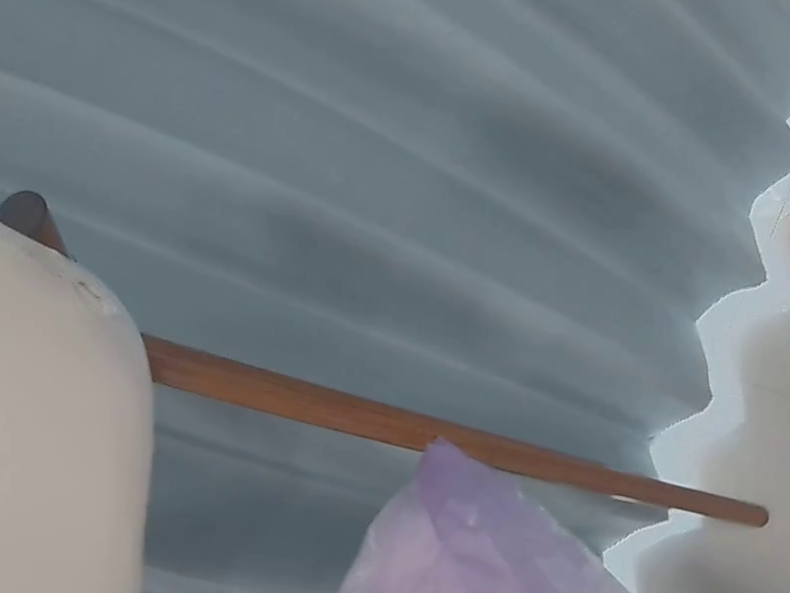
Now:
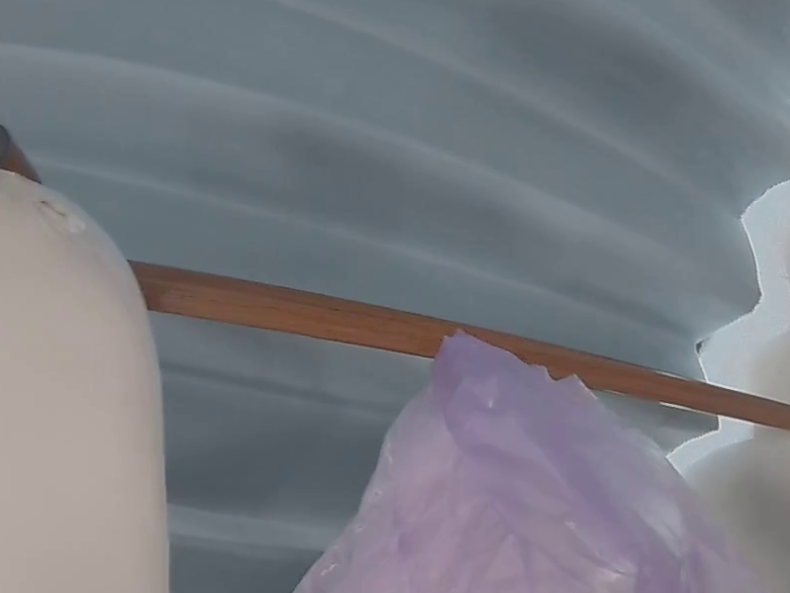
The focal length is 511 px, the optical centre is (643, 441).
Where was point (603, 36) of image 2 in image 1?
[581, 153]
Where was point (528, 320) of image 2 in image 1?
[493, 409]
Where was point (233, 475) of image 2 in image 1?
[200, 537]
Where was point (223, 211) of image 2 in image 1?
[214, 281]
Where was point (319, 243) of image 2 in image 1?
[303, 322]
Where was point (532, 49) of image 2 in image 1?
[515, 159]
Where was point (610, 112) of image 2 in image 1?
[581, 220]
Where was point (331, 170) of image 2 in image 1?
[322, 257]
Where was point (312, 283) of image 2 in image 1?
[295, 361]
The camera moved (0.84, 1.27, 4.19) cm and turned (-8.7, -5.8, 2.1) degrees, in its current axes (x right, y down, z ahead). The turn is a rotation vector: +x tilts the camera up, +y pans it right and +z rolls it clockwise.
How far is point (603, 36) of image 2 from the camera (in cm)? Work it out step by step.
Same point in image 1: (581, 153)
Lens distortion: too large to triangulate
Estimated depth ≈ 42.8 cm
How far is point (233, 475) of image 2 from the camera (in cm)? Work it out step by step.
Same point in image 1: (200, 537)
Lens distortion: too large to triangulate
Estimated depth ≈ 43.6 cm
